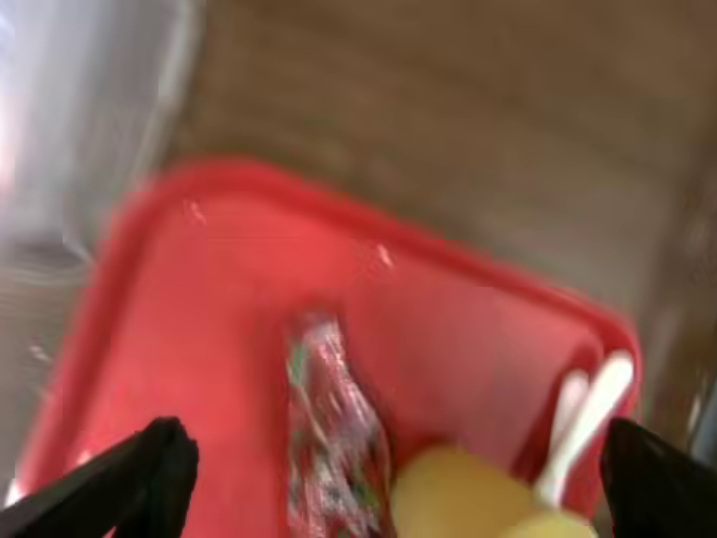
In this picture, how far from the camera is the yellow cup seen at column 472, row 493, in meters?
0.211 m
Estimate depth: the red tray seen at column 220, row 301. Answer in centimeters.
21.6 cm
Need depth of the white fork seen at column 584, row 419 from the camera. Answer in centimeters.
27.2 cm
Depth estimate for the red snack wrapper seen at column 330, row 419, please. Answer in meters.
0.240 m
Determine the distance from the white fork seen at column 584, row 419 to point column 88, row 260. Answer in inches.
10.4 in
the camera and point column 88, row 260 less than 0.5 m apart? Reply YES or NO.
YES
